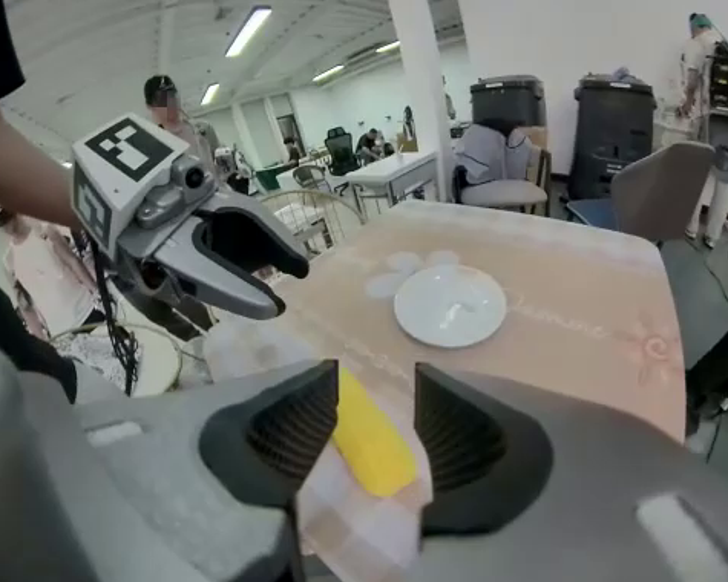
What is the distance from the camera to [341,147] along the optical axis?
3.556 metres

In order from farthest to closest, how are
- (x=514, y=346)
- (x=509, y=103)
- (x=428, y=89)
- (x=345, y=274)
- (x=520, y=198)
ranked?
(x=428, y=89) > (x=509, y=103) > (x=520, y=198) > (x=345, y=274) > (x=514, y=346)

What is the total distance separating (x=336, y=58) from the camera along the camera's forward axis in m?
3.643

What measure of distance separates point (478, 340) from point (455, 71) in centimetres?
548.0

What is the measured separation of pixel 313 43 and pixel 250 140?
255.5cm

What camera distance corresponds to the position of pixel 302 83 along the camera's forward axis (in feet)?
13.090

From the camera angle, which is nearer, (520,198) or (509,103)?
(520,198)

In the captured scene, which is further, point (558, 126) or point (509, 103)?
point (558, 126)

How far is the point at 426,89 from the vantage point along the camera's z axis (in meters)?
1.368

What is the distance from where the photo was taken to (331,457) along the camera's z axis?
8.27 inches

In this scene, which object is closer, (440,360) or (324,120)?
(440,360)

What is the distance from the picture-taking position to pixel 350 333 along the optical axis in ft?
1.070

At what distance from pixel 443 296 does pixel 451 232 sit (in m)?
0.194

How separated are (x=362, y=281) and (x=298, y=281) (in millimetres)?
137

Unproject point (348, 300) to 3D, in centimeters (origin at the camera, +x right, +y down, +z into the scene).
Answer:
(-2.5, 1.6, 37.6)

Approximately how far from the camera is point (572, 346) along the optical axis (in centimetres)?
21.4

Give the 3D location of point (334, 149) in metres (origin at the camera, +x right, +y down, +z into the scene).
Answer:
(-0.540, -2.478, 3.562)

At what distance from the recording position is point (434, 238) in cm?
45.3

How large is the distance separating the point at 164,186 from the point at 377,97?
623.2 centimetres

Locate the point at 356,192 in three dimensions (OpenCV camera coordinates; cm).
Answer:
(-7.0, -83.6, 183.4)

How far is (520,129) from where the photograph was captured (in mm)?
1177

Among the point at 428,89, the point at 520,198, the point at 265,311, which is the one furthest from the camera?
the point at 428,89

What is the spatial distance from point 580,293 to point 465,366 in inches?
8.16
